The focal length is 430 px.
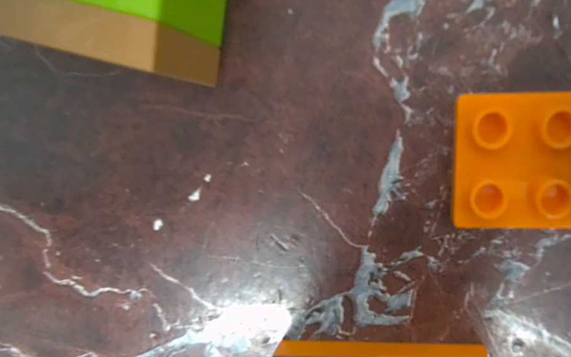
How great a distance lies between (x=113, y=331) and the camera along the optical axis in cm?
14.9

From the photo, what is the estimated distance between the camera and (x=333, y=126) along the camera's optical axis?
0.401ft

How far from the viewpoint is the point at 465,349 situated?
11.4 cm

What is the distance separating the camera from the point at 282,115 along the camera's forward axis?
0.126 m

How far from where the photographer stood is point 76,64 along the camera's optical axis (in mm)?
142

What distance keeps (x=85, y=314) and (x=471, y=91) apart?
0.450ft

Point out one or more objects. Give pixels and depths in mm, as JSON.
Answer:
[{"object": "veined marble counter", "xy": [33, 208], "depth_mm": 152}]

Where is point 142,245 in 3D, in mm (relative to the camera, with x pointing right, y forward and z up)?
(-43, 143, -21)

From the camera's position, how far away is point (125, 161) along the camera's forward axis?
0.141 m

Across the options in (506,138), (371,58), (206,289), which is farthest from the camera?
(206,289)

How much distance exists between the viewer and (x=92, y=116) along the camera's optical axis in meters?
0.142

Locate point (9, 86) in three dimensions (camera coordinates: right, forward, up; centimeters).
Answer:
(-7.8, 14.8, 2.4)

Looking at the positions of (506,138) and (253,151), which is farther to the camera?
(253,151)

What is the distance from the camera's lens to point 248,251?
0.437 ft

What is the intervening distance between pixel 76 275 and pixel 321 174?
86 mm

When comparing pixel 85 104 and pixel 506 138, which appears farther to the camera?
pixel 85 104

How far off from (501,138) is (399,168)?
3.0 cm

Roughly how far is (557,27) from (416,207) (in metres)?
0.056
